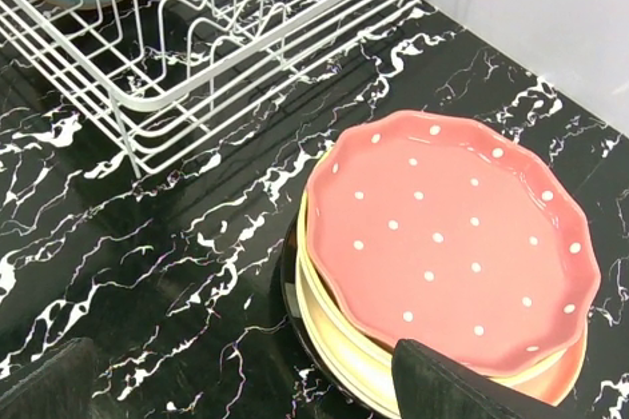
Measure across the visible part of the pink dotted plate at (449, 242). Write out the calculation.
True span ≈ 19.4 cm
Opposite edges: (308, 200), (598, 280)
Span in the image = √((598 - 308)² + (280 - 200)²) = 301 px
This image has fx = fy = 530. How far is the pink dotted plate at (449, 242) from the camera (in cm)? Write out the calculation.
Distance from the camera = focal length · true span / span in the image = 530 · 19.4 / 301 = 34.2 cm
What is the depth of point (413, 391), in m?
0.132
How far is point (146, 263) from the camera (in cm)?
40.3
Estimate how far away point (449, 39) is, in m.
0.556
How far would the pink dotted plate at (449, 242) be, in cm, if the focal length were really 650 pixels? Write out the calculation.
Distance from the camera = focal length · true span / span in the image = 650 · 19.4 / 301 = 41.9 cm
